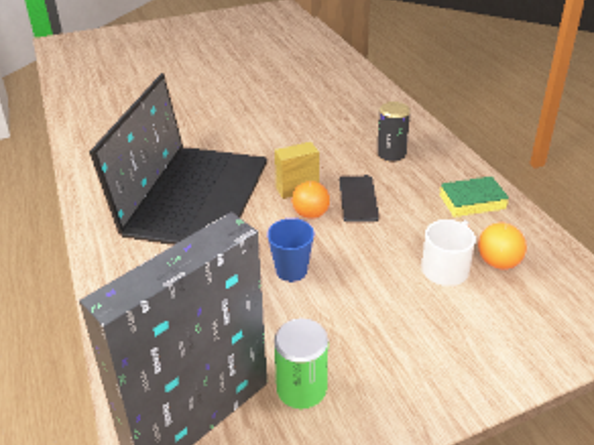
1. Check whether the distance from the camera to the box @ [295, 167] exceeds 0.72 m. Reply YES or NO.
YES
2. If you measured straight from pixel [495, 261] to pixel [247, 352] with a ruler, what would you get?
About 0.47 m
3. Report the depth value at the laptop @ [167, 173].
About 1.36 m
